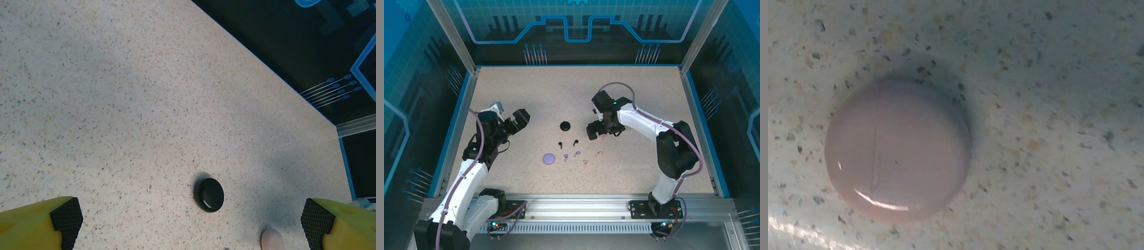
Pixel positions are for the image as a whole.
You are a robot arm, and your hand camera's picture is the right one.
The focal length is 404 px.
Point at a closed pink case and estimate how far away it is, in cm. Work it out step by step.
Position in the image: (898, 151)
Edge pixels: (840, 106), (954, 194)
Span in the image = √((954 - 840)² + (194 - 106)²) = 144 px
True span ≈ 4.9 cm
Depth = focal length × true span / span in the image = 404 × 4.9 / 144 = 13.7 cm
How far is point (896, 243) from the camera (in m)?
0.159
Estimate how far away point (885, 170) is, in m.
0.138
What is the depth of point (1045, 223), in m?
0.154
